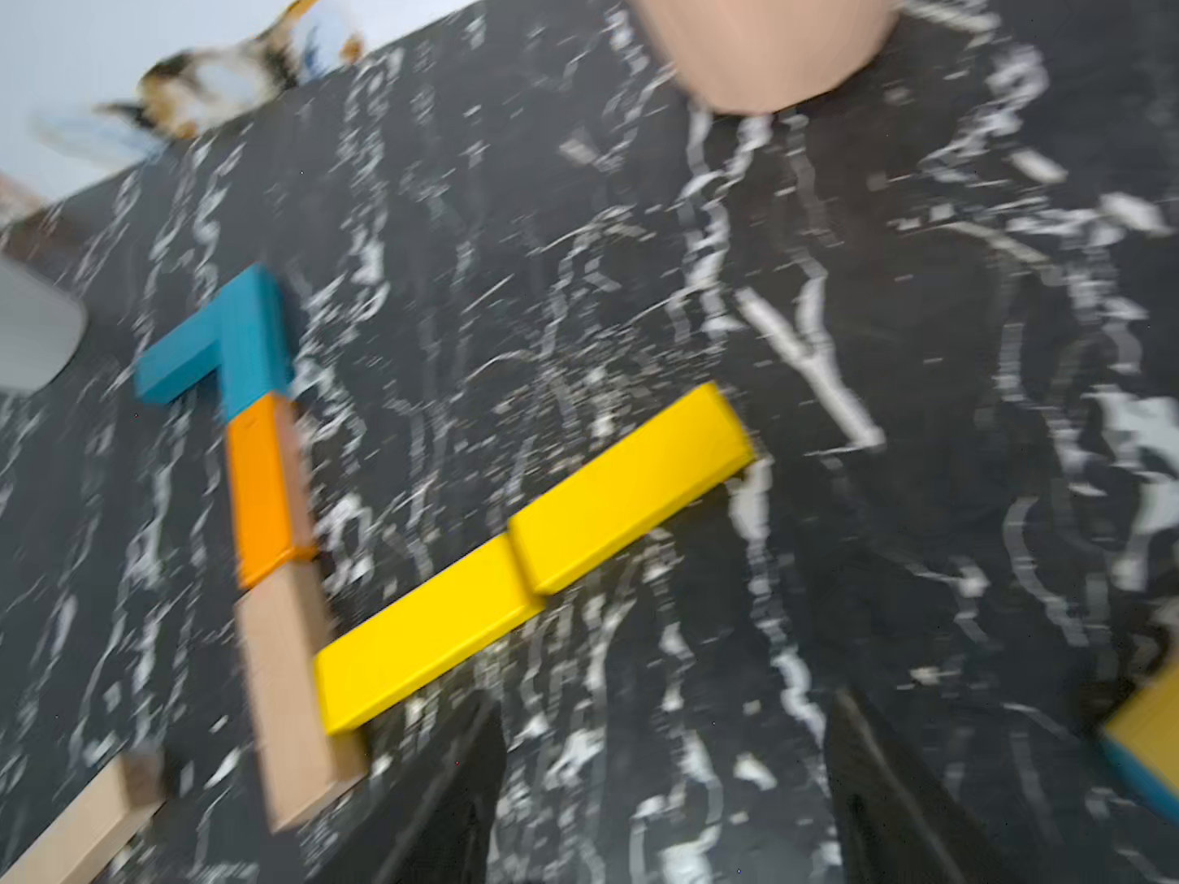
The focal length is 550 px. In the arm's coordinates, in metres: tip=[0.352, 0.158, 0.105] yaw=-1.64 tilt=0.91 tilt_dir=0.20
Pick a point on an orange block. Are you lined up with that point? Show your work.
Orange block: pixel (275, 530)
Where the gripper would land if it went straight down: (761, 686)
Gap right in the picture ≈ -0.212 m
Gap up in the picture ≈ 0.053 m
Picture right, in the arm's axes = (cos(yaw), sin(yaw)) = (cos(-1.64), sin(-1.64)) = (-0.069, -0.998)
Picture up, in the arm's axes = (-sin(yaw), cos(yaw)) = (0.998, -0.069)
Move = gap right × picture right + gap up × picture up = -0.212 × (-0.069, -0.998) + 0.053 × (0.998, -0.069) = (0.068, 0.208) m
Goal = tip + move = (0.352, 0.158) + (0.068, 0.208) = (0.420, 0.366) m
Distance to move = √(0.068² + 0.208²) = 0.219 m
Lined up (within 0.02 m)? 0.219 ≥ 0.02, so no
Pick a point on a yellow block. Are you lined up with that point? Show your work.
Yellow block: pixel (691, 448)
Where the gripper would land if it went straight down: (761, 686)
Gap right in the picture ≈ -0.018 m
Gap up in the picture ≈ 0.072 m
Picture right, in the arm's axes = (cos(yaw), sin(yaw)) = (cos(-1.64), sin(-1.64)) = (-0.069, -0.998)
Picture up, in the arm's axes = (-sin(yaw), cos(yaw)) = (0.998, -0.069)
Move = gap right × picture right + gap up × picture up = -0.018 × (-0.069, -0.998) + 0.072 × (0.998, -0.069) = (0.073, 0.013) m
Goal = tip + move = (0.352, 0.158) + (0.073, 0.013) = (0.425, 0.171) m
Distance to move = √(0.073² + 0.013²) = 0.074 m
Lined up (within 0.02 m)? 0.074 ≥ 0.02, so no
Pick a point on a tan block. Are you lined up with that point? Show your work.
Tan block: pixel (312, 764)
Where the gripper would land if it went straight down: (761, 686)
Gap right in the picture ≈ -0.165 m
Gap up in the picture ≈ -0.029 m
Picture right, in the arm's axes = (cos(yaw), sin(yaw)) = (cos(-1.64), sin(-1.64)) = (-0.069, -0.998)
Picture up, in the arm's axes = (-sin(yaw), cos(yaw)) = (0.998, -0.069)
Move = gap right × picture right + gap up × picture up = -0.165 × (-0.069, -0.998) + (-0.029) × (0.998, -0.069) = (-0.018, 0.167) m
Goal = tip + move = (0.352, 0.158) + (-0.018, 0.167) = (0.334, 0.325) m
Distance to move = √((-0.018)² + 0.167²) = 0.168 m
Lined up (within 0.02 m)? 0.168 ≥ 0.02, so no
